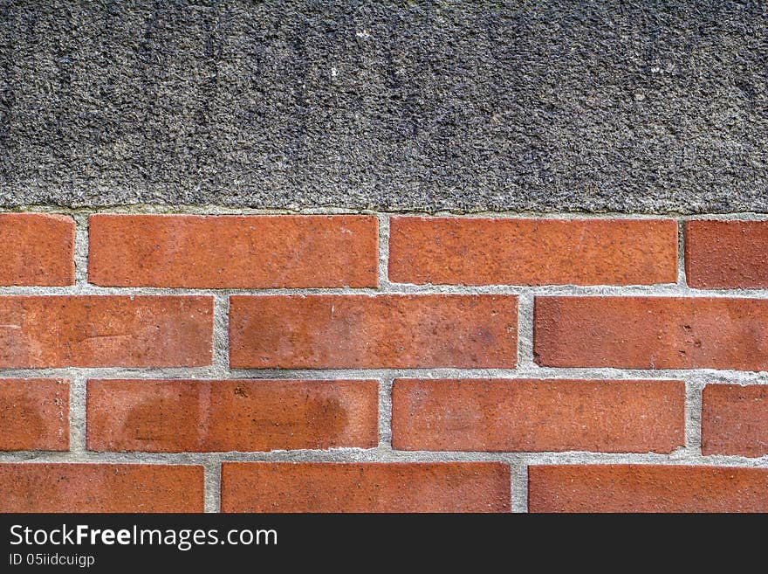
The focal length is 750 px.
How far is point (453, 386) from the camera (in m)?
0.583
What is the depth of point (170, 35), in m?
0.575
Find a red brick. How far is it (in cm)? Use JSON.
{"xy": [231, 416], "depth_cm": 58.2}
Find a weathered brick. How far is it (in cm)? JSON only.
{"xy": [235, 251], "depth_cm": 57.8}
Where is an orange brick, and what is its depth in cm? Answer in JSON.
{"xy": [363, 486], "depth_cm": 58.5}
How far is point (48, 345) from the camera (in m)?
0.579
